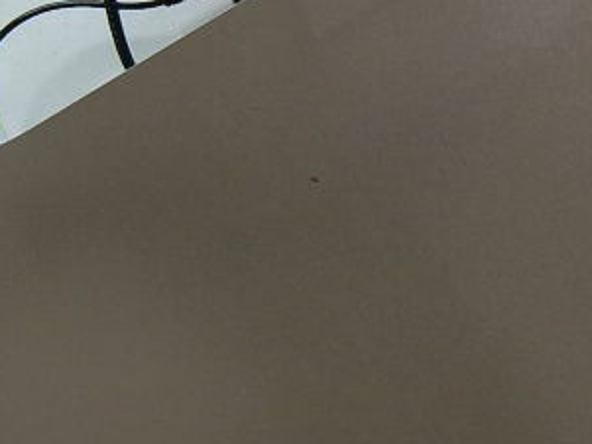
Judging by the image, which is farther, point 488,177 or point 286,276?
point 286,276

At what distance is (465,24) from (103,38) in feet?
0.787

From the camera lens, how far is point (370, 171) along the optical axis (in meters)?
0.332

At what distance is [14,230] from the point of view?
0.381 m

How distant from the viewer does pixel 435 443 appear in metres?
0.312

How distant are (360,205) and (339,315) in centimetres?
4.0

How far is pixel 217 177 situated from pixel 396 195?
71 mm

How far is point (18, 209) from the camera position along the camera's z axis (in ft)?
1.251

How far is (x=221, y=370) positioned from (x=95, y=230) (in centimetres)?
7.6

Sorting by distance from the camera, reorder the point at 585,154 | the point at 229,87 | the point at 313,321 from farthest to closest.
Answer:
the point at 229,87 > the point at 313,321 > the point at 585,154

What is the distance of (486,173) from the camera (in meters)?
0.316

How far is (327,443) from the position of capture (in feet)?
1.070

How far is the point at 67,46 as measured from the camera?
50.9 cm

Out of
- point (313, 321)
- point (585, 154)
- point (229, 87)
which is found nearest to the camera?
point (585, 154)

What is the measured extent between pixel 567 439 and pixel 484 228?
0.075 meters

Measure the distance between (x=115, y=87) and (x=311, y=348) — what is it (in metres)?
0.133

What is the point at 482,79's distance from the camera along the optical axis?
0.320 m

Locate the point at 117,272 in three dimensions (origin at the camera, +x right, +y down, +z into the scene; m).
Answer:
(-0.068, 0.019, 0.363)

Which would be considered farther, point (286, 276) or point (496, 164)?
point (286, 276)

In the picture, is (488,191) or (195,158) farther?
(195,158)

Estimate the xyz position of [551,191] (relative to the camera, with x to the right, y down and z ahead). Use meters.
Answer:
(0.088, -0.010, 0.307)

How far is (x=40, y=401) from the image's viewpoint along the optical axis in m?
0.368

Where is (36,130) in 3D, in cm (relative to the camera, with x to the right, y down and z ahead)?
(-10.3, -3.7, 38.2)
